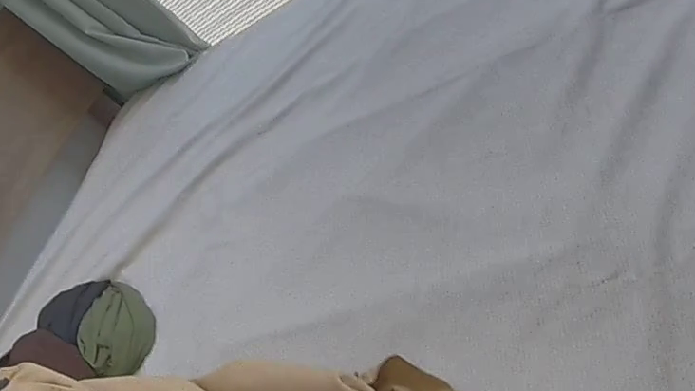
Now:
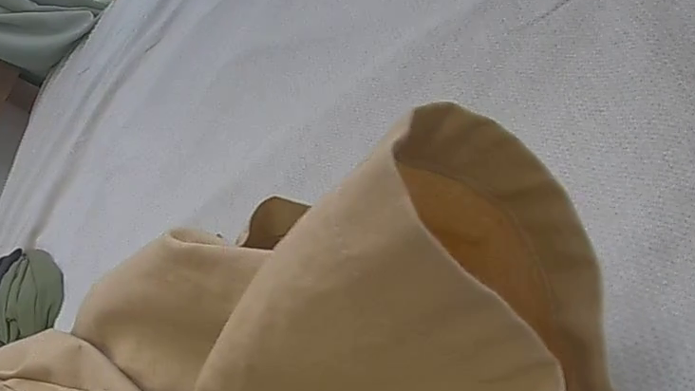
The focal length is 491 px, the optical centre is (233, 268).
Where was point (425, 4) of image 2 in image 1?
[518, 232]
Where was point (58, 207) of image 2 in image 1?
[149, 250]
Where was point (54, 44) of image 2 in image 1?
[146, 73]
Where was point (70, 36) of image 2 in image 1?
[163, 70]
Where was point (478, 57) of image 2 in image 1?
[545, 296]
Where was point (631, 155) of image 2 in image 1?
out of view
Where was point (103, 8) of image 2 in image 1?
[198, 52]
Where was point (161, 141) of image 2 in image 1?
[275, 241]
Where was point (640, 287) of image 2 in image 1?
out of view
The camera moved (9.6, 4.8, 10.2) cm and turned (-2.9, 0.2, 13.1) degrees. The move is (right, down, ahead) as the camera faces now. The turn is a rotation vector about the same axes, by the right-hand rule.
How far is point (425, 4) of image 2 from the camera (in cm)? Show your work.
Match in image 1: (518, 232)
Lens distortion: too large to triangulate
Depth by eye ~ 22.7 cm
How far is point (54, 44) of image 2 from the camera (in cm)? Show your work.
Match in image 1: (146, 73)
Lens distortion: too large to triangulate
Depth by eye ~ 117.1 cm
